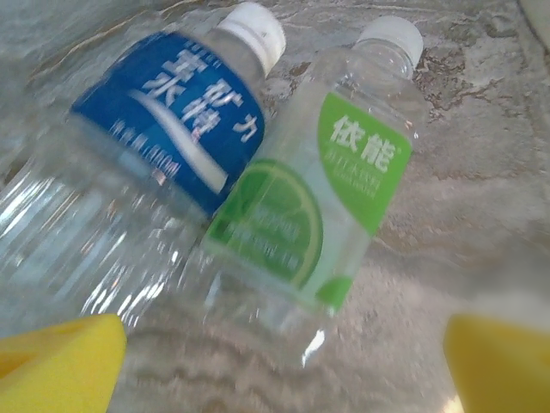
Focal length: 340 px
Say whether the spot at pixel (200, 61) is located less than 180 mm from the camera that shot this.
yes

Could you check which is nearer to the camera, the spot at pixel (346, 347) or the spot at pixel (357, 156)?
Looks like the spot at pixel (357, 156).

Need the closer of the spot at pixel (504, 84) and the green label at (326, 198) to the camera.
The green label at (326, 198) is in front.

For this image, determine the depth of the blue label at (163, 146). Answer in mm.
Estimated at 112 mm.

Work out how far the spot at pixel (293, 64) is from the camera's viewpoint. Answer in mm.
The camera is 195 mm from the spot at pixel (293, 64).

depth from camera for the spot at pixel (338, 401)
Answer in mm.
Somewhere near 161 mm.

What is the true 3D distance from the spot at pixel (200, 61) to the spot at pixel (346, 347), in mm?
About 144 mm apart.

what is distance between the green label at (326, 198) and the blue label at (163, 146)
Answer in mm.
About 59 mm.

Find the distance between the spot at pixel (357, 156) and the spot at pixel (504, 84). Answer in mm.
Roughly 162 mm.

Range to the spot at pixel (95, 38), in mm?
About 178 mm.

